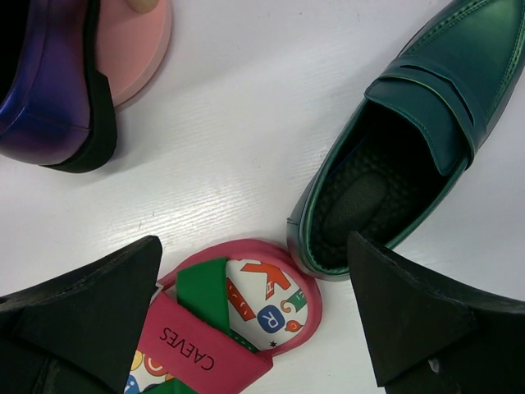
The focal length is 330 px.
[request] Give me the side offset to the pink strap at (x=199, y=355), measured from the fingertips.
[reply] 41 millimeters to the left
[request] How distant is the glossy green loafer at (x=423, y=119) from the gripper fingertips?
[reply] 136 millimeters
[request] How far off are the gripper fingertips from the glossy purple loafer at (x=57, y=112)?
[reply] 191 millimeters
